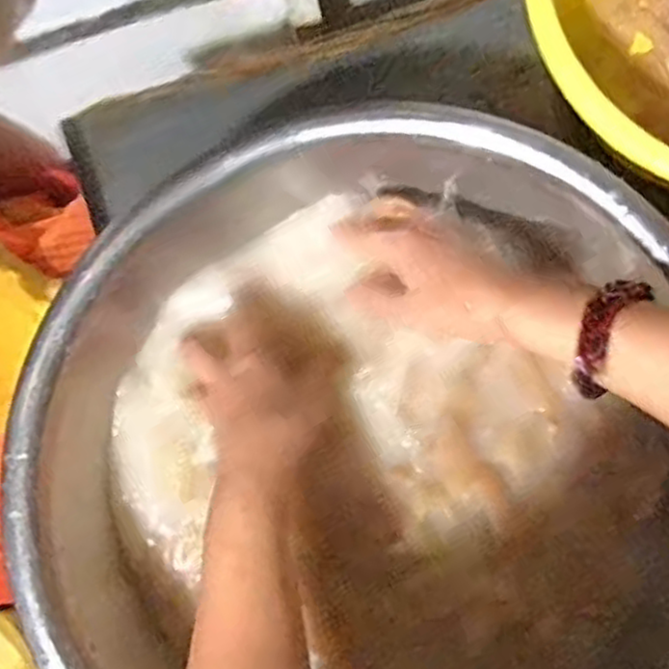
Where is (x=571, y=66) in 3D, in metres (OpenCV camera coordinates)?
(0.163, -0.181, 0.480)

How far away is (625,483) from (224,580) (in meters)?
0.278

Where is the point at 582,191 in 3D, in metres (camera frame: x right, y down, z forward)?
(0.164, -0.092, 0.460)

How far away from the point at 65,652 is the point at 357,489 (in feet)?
0.631

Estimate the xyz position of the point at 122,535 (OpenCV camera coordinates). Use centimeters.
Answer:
(-13.6, 13.6, 52.6)

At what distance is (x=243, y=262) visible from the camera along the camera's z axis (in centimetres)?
57.5

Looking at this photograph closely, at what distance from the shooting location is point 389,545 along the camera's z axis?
1.638 feet

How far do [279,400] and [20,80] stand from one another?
2.203ft

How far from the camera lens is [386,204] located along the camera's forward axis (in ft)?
1.711

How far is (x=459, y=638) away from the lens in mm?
483

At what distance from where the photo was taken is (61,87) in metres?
0.964

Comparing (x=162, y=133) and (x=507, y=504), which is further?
(x=162, y=133)

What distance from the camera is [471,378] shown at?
1.739 feet

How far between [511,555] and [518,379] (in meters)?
0.126

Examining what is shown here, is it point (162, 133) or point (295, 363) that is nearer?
point (295, 363)

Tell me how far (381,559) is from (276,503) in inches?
4.61

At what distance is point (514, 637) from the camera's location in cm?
46.9

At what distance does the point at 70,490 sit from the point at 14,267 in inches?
15.83

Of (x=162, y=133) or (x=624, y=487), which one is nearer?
(x=624, y=487)

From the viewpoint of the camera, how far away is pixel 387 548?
1.640 ft

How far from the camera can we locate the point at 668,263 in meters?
0.443

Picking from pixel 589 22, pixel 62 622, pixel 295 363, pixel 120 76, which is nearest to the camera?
pixel 62 622

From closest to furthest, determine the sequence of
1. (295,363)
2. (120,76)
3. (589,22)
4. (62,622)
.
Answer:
(62,622), (295,363), (589,22), (120,76)
